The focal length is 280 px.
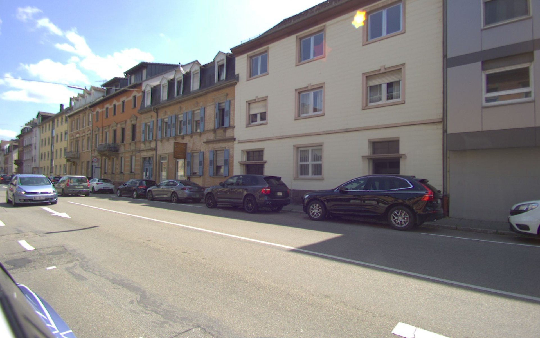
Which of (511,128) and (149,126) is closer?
(511,128)

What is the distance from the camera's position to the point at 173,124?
2432cm

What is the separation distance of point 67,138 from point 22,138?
42.9m

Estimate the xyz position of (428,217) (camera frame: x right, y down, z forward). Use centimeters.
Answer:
(457, 135, 788)

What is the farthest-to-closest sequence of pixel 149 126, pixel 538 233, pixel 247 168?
pixel 149 126, pixel 247 168, pixel 538 233

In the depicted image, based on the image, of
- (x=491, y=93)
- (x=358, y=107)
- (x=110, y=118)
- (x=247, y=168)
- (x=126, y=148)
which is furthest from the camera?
(x=110, y=118)

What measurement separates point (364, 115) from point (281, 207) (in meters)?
5.68

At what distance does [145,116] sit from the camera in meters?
28.0

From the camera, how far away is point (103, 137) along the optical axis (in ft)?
117

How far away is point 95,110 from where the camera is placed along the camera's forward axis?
1483 inches

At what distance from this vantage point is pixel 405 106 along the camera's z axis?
39.2ft

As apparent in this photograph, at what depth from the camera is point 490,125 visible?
383 inches

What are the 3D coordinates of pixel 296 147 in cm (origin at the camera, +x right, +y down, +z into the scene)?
(170, -113, 1565)

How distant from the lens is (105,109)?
35.3m

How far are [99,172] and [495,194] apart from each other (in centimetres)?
4189

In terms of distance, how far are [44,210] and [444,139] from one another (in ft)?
56.4

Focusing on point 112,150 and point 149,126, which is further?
point 112,150

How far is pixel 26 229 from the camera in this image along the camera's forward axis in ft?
25.9

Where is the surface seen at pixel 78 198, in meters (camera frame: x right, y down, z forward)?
(-13.48, 2.14, 20.16)

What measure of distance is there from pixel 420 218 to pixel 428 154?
4.37m

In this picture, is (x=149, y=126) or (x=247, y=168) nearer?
(x=247, y=168)

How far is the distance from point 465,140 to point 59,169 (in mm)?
57802

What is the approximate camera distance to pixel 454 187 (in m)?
10.7
